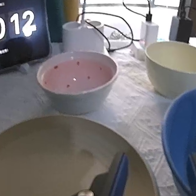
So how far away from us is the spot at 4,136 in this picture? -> approximately 0.215 metres
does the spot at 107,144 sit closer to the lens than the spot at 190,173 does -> no
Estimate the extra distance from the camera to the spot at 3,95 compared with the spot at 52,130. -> approximately 0.095 metres
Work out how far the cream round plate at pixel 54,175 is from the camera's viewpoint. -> approximately 0.207 metres
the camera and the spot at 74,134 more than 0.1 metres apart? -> yes
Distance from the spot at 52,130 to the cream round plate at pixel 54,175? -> approximately 0.054 metres
